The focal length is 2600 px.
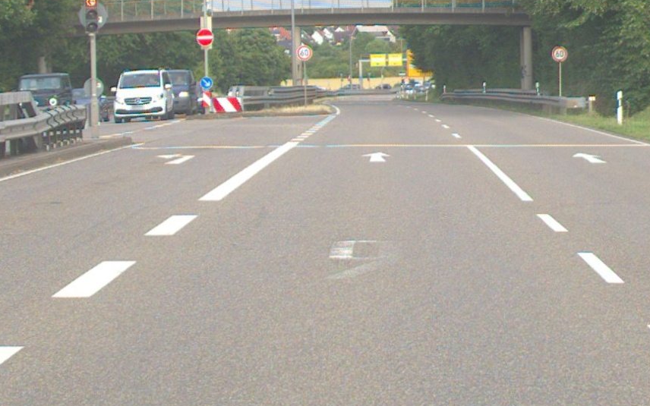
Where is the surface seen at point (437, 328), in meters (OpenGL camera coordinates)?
(0.64, -0.71, -14.93)

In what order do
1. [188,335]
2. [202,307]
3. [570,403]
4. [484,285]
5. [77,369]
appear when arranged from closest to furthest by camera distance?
[570,403] < [77,369] < [188,335] < [202,307] < [484,285]

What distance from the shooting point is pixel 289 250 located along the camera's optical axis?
21158 millimetres

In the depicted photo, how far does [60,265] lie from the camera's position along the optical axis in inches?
779

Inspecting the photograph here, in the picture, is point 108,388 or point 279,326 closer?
point 108,388

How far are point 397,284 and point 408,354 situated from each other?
430 centimetres

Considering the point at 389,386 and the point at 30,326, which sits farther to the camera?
the point at 30,326

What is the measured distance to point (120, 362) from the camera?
1329 centimetres

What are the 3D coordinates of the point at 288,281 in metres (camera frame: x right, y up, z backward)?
(-0.25, -0.54, -18.17)

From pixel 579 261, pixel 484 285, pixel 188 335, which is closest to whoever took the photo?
pixel 188 335

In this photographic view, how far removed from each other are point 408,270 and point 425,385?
21.6 ft

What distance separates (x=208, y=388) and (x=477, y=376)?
1370mm

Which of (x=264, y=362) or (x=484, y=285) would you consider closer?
(x=264, y=362)

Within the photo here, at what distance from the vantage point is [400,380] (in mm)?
12621

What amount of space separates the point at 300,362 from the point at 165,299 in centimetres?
371

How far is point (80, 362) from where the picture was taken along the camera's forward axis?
1333 centimetres

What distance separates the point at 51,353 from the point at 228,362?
106cm

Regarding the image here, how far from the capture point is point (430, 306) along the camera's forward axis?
53.4 feet

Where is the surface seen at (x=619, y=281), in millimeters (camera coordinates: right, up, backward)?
(2060, -545, -18199)

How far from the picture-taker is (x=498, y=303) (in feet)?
54.4

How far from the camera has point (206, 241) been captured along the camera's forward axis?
22.3 m

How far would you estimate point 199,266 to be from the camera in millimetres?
19582

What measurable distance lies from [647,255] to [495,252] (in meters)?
1.23
